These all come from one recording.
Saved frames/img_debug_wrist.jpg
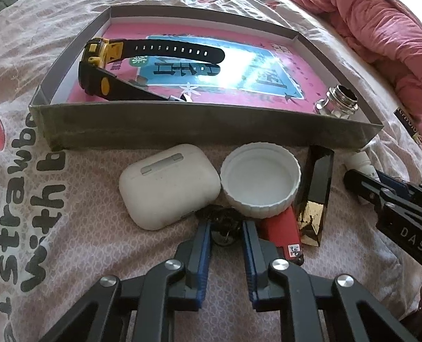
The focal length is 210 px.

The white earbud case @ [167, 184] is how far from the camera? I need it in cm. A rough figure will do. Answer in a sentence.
The distance from the camera to the white earbud case @ [167, 184] comes out to 11 centimeters.
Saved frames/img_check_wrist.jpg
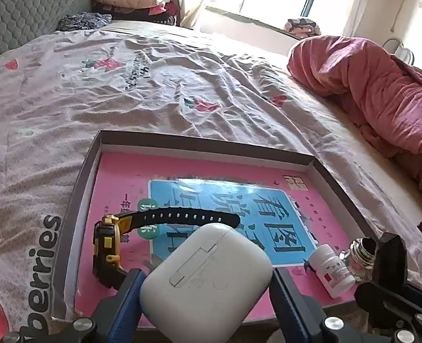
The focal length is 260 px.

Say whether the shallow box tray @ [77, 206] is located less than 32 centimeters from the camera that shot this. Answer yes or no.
Yes
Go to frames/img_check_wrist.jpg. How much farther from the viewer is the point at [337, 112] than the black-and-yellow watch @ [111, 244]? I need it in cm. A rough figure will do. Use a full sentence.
Behind the black-and-yellow watch @ [111, 244], at a greater camera distance, sits the point at [337, 112], by 70 centimeters.
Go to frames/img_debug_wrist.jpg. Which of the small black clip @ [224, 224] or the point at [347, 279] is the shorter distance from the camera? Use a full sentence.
Weighing the small black clip @ [224, 224] against the point at [347, 279] for camera distance, the nearer is the point at [347, 279].
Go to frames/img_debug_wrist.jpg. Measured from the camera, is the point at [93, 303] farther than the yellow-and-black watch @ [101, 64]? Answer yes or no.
No
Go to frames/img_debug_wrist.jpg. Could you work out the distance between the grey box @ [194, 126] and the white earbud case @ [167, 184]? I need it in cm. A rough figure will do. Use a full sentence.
In the real scene, the grey box @ [194, 126] and the white earbud case @ [167, 184] are separated by 4 centimeters, point to point.
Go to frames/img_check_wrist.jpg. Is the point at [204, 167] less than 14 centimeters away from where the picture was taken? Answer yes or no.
No
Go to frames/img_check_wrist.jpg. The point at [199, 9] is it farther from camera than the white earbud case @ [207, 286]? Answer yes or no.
Yes
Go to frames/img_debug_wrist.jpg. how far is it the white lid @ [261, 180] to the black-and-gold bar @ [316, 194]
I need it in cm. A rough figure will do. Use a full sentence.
The straight-line distance between the white lid @ [261, 180] and the black-and-gold bar @ [316, 194] is 5 centimeters.
